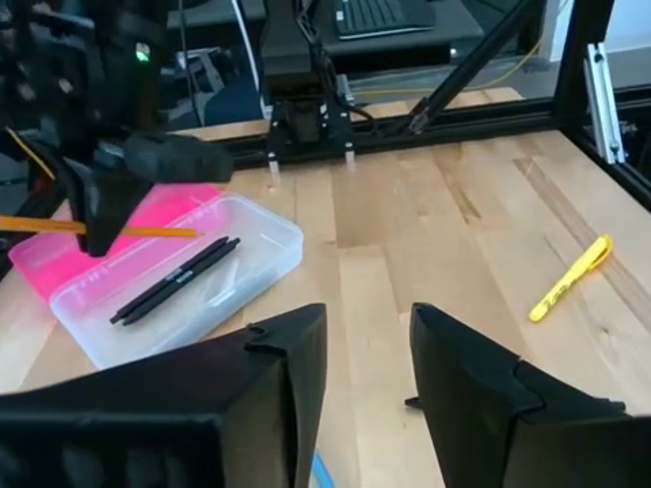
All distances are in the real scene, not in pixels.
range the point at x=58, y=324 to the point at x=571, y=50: 66.9 centimeters
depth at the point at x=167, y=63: 27.4 centimeters
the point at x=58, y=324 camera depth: 42.6 centimeters
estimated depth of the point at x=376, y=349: 36.0 centimeters
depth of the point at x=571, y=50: 55.2 centimeters
